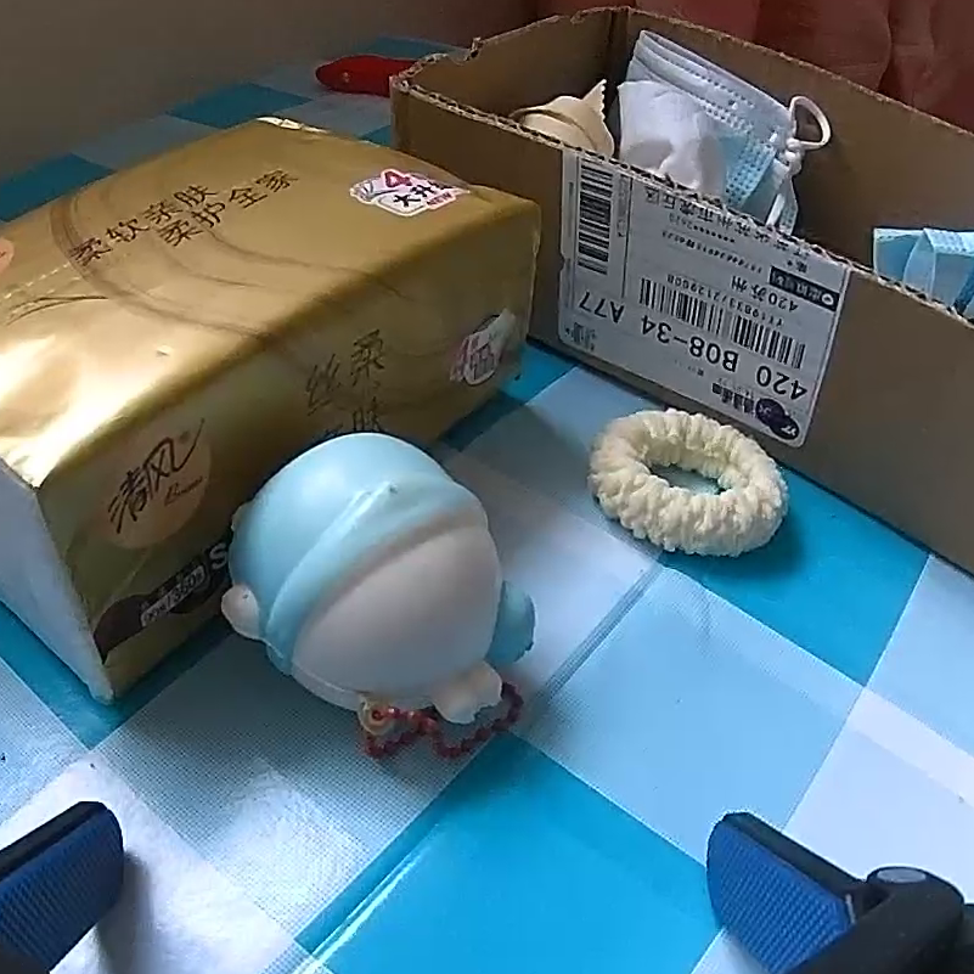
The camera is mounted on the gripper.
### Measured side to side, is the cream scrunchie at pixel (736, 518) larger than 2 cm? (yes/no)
yes

